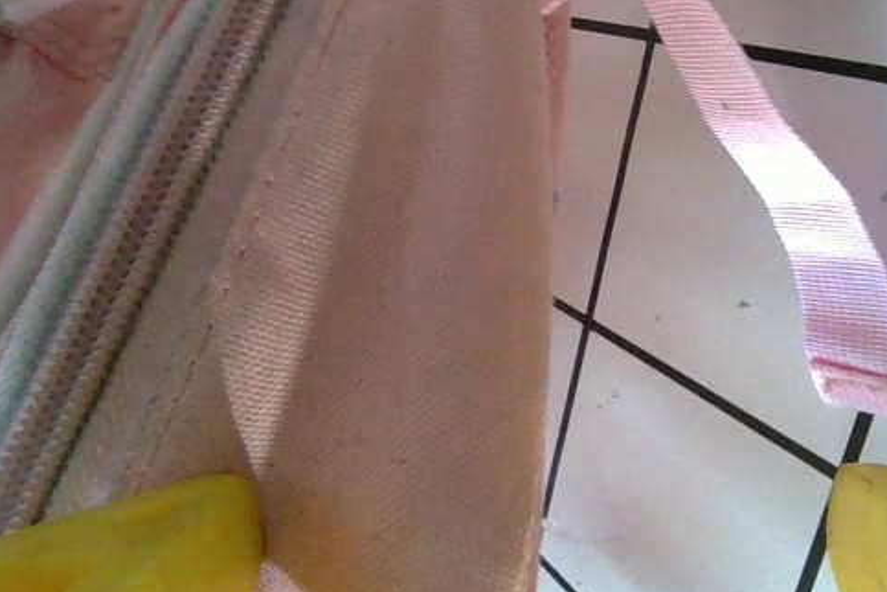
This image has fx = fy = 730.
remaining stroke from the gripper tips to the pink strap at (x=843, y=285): 9.1 centimeters
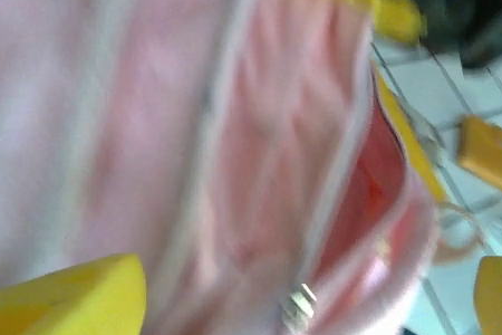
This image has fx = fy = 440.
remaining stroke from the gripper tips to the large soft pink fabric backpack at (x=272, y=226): 6.6 centimeters
